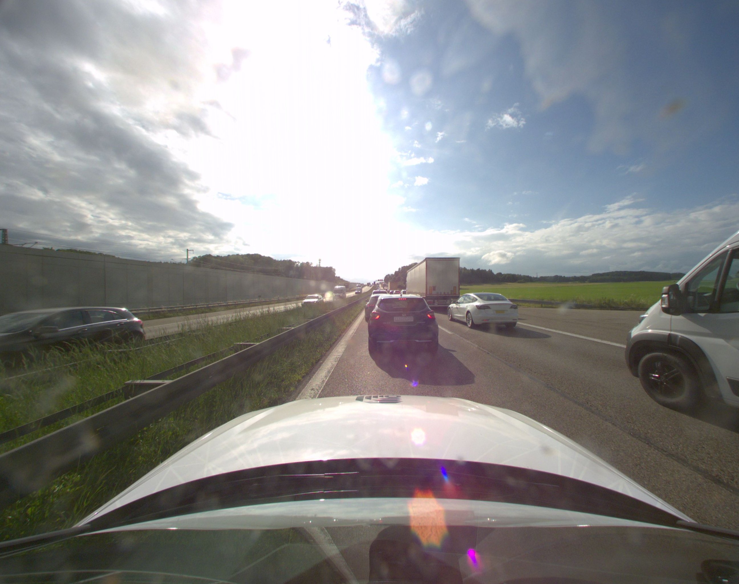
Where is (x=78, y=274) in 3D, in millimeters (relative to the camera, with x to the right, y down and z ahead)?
(-24582, -1319, 22927)

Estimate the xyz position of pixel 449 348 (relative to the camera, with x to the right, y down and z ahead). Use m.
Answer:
(1.95, 1.52, 7.26)

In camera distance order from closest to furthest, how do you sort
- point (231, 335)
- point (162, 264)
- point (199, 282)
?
1. point (231, 335)
2. point (162, 264)
3. point (199, 282)

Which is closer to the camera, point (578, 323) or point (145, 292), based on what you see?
point (578, 323)

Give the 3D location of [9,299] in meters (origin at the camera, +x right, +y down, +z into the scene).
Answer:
(-24.57, 0.63, 18.63)

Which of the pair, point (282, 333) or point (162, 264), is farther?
point (162, 264)

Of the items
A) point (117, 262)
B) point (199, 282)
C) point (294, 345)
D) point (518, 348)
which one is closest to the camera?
point (294, 345)

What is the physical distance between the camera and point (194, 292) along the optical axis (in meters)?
37.4

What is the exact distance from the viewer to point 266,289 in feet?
201

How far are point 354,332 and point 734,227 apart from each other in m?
8.95

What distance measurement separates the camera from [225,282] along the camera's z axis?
148ft

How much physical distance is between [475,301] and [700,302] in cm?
791

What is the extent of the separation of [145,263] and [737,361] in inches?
1538

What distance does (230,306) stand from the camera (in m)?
35.2

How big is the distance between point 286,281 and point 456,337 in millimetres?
70930

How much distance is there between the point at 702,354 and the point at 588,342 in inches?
210

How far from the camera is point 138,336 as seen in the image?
495cm

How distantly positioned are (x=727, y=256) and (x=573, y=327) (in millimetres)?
8630

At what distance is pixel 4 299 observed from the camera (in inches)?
724

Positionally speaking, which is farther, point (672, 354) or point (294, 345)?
point (294, 345)

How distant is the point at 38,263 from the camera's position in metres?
20.2

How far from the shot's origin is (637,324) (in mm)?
3971

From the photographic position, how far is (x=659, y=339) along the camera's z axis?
356 cm
